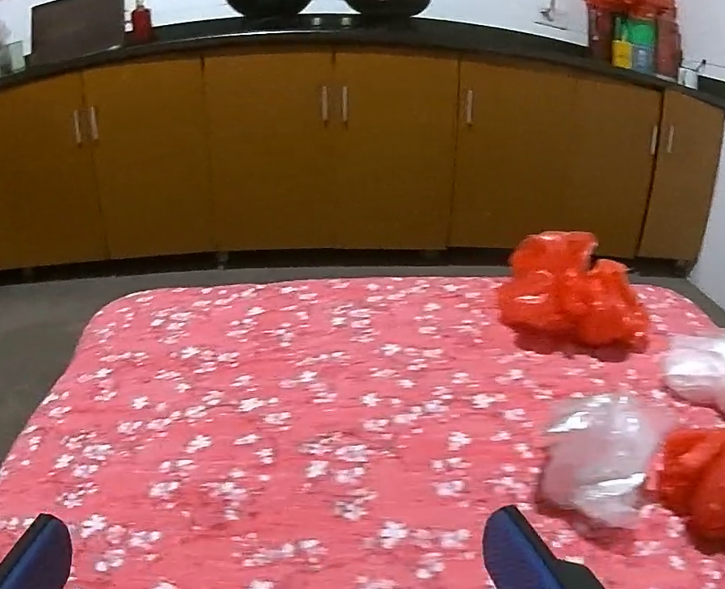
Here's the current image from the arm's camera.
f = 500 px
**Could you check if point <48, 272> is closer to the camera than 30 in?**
No.

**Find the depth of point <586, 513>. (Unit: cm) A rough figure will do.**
Close to 19 cm.

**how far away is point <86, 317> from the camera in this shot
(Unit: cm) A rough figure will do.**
It's 136 cm away.

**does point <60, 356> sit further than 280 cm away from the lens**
No.

